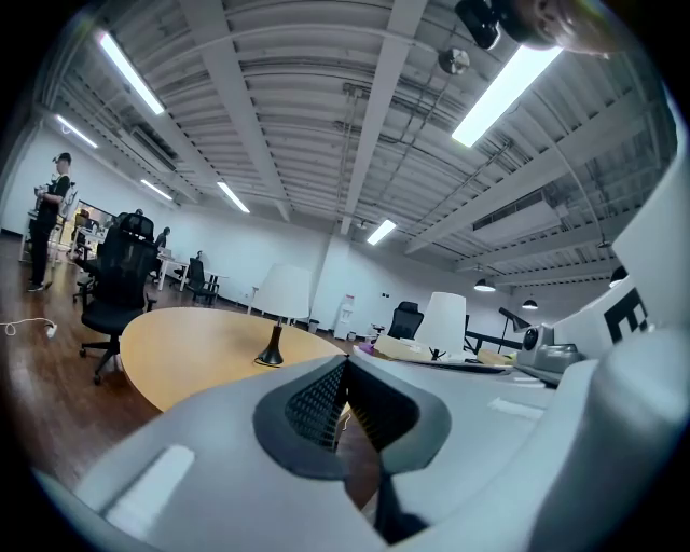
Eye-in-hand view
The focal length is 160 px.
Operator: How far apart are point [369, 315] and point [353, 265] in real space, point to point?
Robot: 140 cm
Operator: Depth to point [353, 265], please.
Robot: 434 cm
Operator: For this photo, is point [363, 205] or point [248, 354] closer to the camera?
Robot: point [248, 354]
